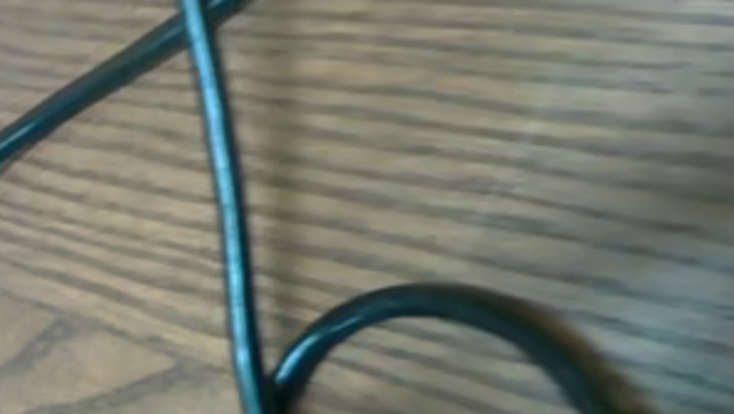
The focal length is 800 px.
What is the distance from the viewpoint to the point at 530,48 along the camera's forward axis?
11.7cm

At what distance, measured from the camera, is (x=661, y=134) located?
106 millimetres

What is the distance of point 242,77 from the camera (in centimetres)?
14.5

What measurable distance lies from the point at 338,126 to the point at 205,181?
29 millimetres

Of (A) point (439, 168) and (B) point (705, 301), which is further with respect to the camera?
(A) point (439, 168)

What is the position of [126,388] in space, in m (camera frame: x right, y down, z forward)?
(-0.044, 0.034, 0.150)

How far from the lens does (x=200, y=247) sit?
0.145m

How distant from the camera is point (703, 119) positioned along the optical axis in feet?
0.339

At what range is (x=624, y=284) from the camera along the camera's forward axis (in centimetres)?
10.6

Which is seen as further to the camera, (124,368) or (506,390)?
(124,368)

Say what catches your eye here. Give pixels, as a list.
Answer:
- cable (220, 203)

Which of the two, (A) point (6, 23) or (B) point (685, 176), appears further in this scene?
(A) point (6, 23)

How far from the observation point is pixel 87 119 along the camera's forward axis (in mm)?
163

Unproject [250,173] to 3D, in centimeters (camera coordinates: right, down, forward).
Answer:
(-2.0, -0.6, 14.1)

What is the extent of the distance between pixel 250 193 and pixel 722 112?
0.254 ft

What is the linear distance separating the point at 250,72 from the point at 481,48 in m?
0.044

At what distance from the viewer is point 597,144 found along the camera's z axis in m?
0.110

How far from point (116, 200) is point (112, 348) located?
0.028 metres
